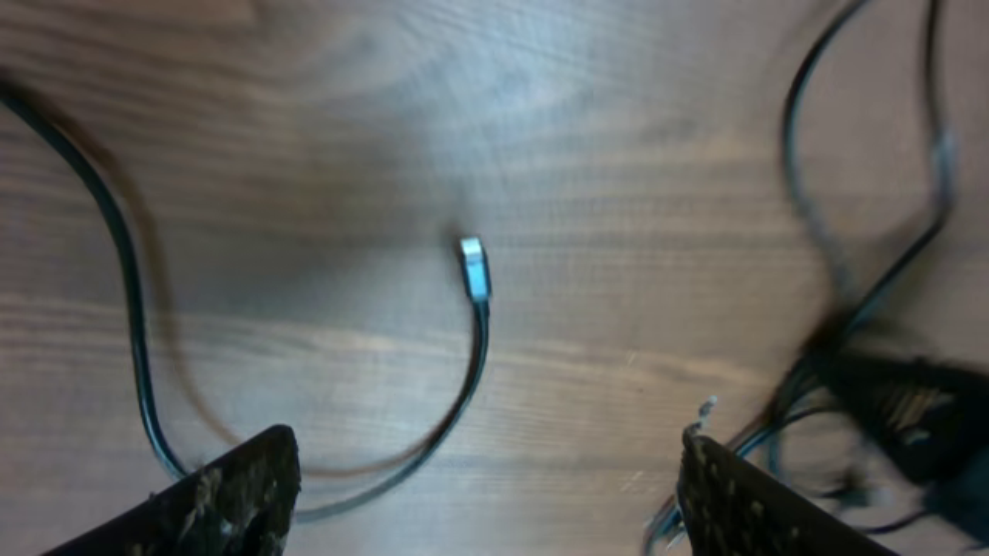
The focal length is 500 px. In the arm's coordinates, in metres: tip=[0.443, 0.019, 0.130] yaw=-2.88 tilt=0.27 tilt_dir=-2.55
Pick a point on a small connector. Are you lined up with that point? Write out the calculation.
Small connector: at (472, 249)
Spot straight below the gripper: (413, 246)
Gap right in the picture ≈ 0.025 m
Gap up in the picture ≈ -0.003 m
Picture right, in the arm's axes = (cos(yaw), sin(yaw)) = (cos(-2.88), sin(-2.88)) = (-0.966, -0.259)
Picture up, in the arm's axes = (-sin(yaw), cos(yaw)) = (0.259, -0.966)
Move = gap right * picture right + gap up * picture up = 0.025 * (-0.966, -0.259) + (-0.003) * (0.259, -0.966) = (-0.025, -0.004) m
Target = tip + move = (0.443, 0.019) + (-0.025, -0.004) = (0.418, 0.015) m
Distance to move = sqrt((-0.025)^2 + (-0.004)^2) = 0.025 m
Lined up (within 0.02 m)? 0.025 >= 0.02, so no
